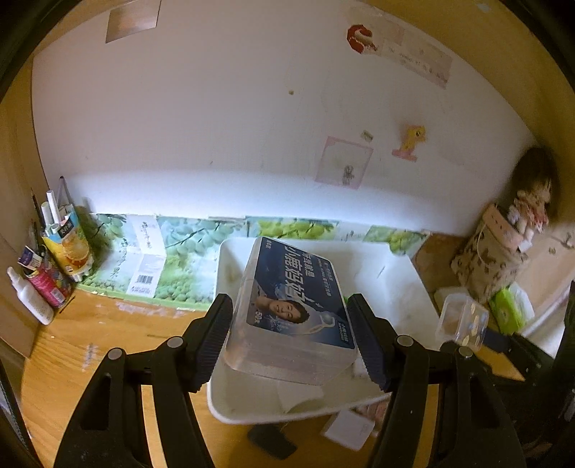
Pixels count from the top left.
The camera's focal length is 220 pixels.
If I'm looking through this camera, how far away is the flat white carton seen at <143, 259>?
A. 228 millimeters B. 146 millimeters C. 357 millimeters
C
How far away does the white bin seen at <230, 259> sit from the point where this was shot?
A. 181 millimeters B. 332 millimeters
B
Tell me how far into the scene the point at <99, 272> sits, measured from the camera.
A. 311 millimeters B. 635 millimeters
A
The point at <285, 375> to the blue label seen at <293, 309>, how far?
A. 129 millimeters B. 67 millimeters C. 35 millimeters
C
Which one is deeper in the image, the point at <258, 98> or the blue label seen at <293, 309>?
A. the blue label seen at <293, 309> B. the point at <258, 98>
B
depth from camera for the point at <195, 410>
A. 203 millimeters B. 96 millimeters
A
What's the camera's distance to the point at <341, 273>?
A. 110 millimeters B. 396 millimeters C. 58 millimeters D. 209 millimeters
B
